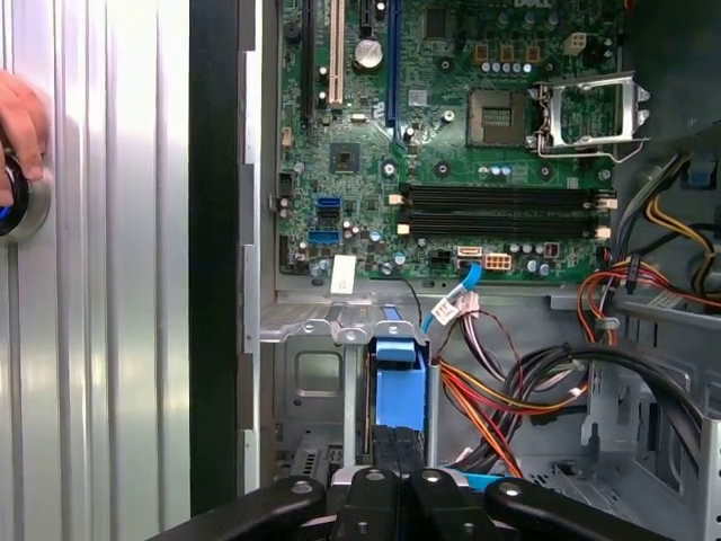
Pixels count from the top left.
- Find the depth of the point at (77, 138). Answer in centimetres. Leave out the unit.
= 34.3
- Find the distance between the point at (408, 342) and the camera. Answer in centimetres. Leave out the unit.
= 19.2
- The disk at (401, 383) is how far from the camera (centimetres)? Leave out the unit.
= 19.3
